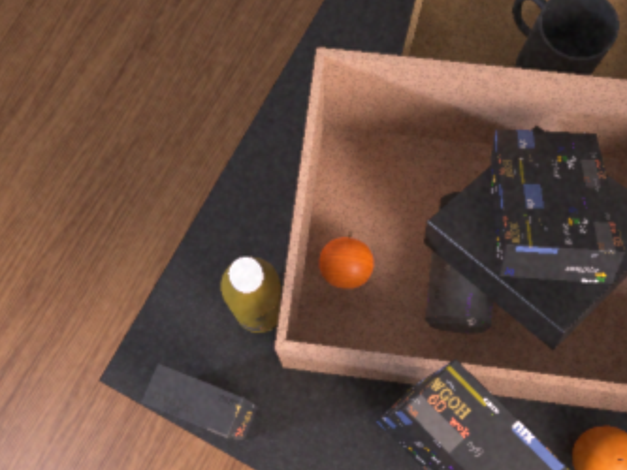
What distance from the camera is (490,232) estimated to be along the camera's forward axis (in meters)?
0.761

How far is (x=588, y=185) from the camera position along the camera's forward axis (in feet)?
2.329

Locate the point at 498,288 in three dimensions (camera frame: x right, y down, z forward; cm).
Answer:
(17.9, 5.3, 74.7)

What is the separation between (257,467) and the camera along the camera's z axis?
827 millimetres

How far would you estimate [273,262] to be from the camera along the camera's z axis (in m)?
0.890

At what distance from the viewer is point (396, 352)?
85.8cm

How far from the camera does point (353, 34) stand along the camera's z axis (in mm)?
967

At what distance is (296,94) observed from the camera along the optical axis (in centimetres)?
94.6

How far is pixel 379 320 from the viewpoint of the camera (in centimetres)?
86.8

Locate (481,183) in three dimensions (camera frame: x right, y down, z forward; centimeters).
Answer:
(16.9, -5.1, 79.0)

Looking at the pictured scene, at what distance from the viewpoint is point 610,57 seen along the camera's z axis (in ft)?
3.126

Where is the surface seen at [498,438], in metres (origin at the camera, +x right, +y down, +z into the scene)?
(0.137, 0.151, 0.561)
